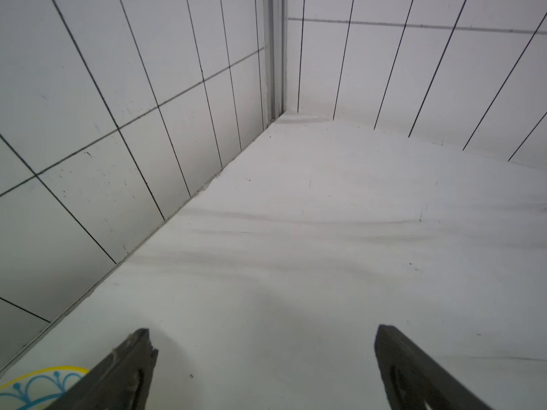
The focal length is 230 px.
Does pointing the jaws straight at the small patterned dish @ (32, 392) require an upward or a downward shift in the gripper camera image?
Go down.

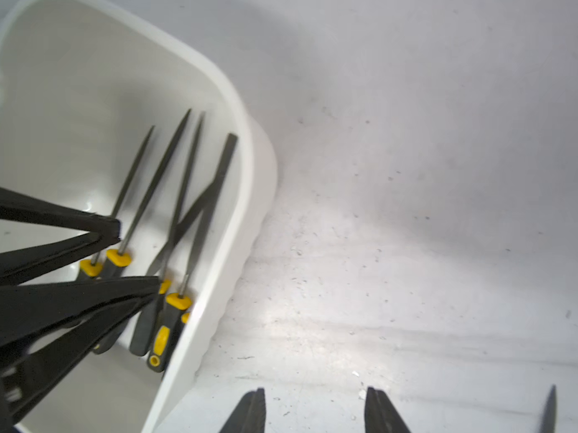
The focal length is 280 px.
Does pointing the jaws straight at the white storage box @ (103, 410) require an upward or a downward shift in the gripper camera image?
Go down.

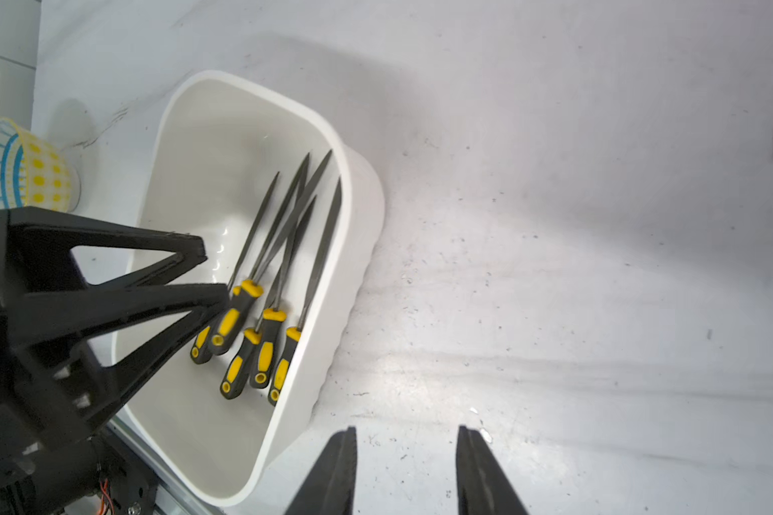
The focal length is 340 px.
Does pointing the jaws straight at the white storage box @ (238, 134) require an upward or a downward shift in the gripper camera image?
Go up.

